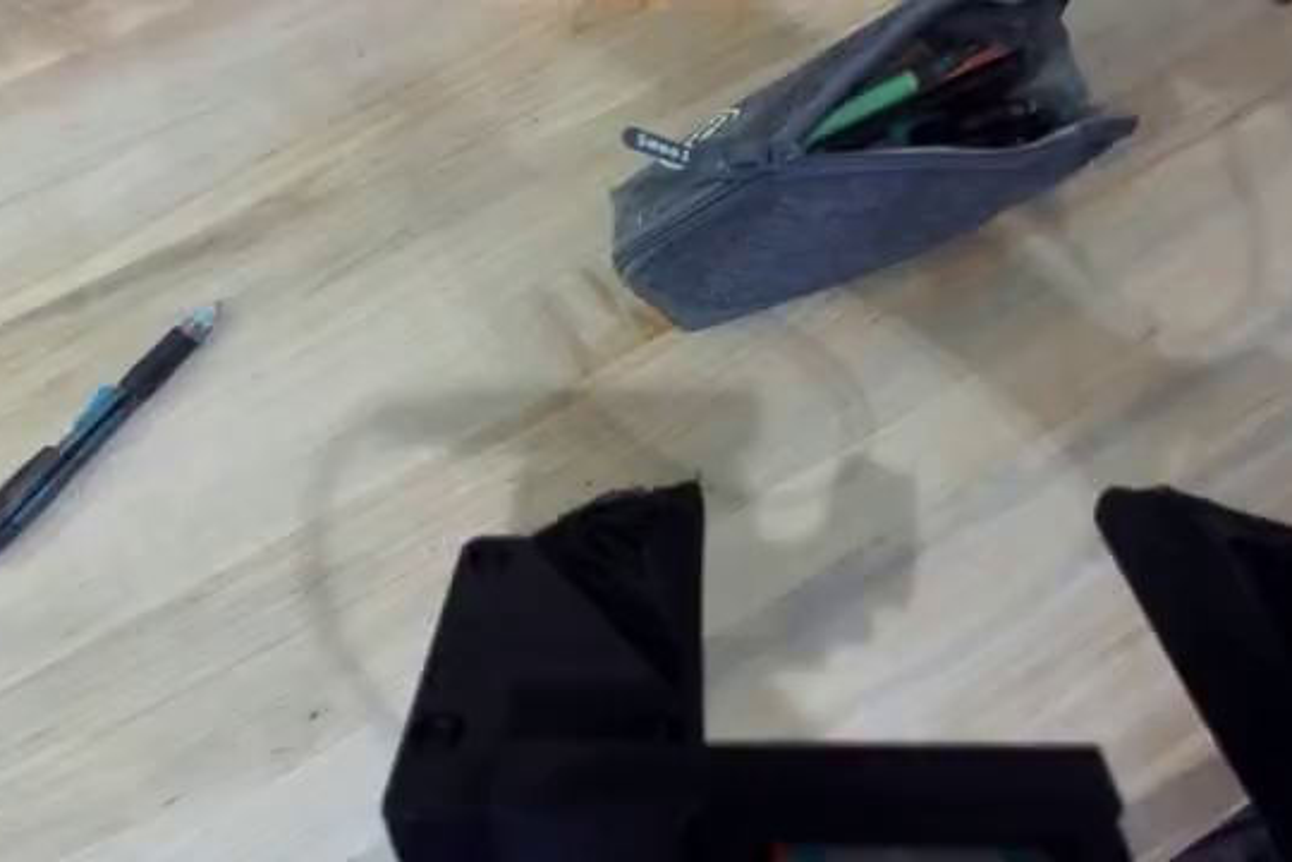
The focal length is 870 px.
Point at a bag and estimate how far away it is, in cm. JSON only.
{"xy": [867, 178], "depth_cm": 34.3}
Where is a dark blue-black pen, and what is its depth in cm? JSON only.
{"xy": [77, 444], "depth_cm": 36.9}
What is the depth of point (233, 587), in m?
0.382
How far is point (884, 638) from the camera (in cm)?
42.6
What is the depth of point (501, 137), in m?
0.406
